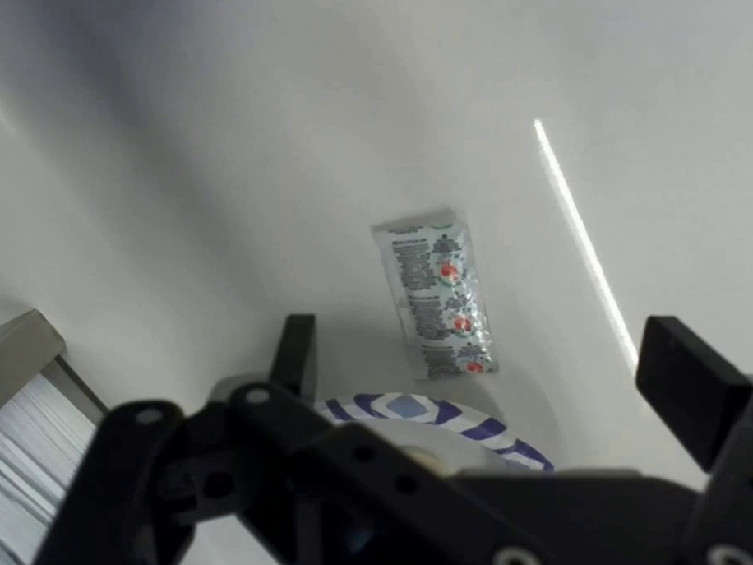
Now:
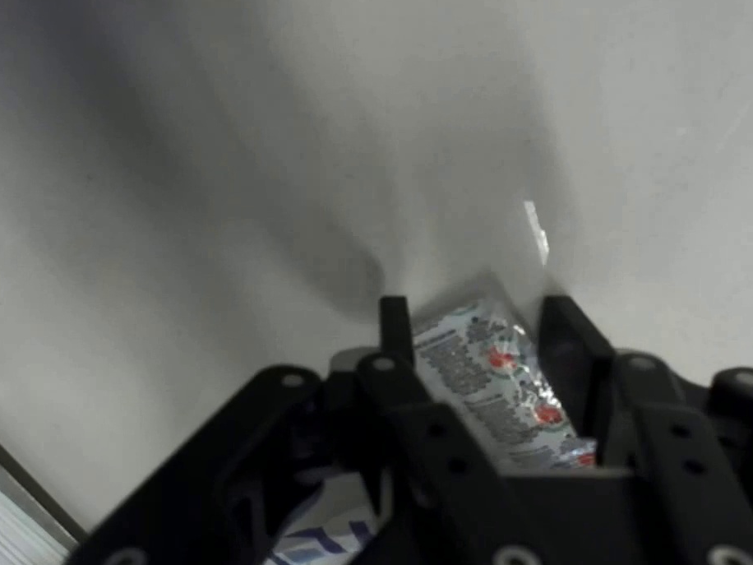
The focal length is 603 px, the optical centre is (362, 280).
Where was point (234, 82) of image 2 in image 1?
[221, 94]
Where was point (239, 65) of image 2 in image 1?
[223, 82]
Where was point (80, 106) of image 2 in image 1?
[125, 121]
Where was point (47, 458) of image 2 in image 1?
[119, 392]
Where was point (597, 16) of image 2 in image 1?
[440, 25]
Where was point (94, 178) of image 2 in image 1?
[138, 170]
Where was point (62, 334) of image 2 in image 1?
[124, 288]
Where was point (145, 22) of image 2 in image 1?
[161, 61]
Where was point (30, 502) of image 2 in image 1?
hidden
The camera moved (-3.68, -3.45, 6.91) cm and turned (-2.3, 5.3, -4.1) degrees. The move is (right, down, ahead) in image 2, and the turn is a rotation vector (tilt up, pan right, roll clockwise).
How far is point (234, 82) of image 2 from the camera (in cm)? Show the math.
Match in image 1: (221, 94)
Lens distortion: small
With the camera's turn undone = (221, 94) rotated by (2.3, -5.3, 4.1) degrees = (174, 50)
Shift in x = 174 - 234 = -60 px
Pixels from centre = 174 - 362 = -188 px
Depth = (focal length · move right - pixels from centre · move ahead) / shift = (603 · (-3.68) - (-188) · 6.91) / (-60) = (-2219.04 - (-1299.08)) / (-60) = -919.96 / (-60) = 15.3 cm
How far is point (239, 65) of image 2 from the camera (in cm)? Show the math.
Match in image 1: (223, 82)
Lens distortion: small
With the camera's turn undone = (223, 82) rotated by (2.3, -5.3, 4.1) degrees = (176, 37)
Shift in x = 176 - 239 = -63 px
Pixels from centre = 176 - 362 = -186 px
Depth = (focal length · move right - pixels from centre · move ahead) / shift = (603 · (-3.68) - (-186) · 6.91) / (-63) = (-2219.04 - (-1285.26)) / (-63) = -933.78 / (-63) = 14.8 cm
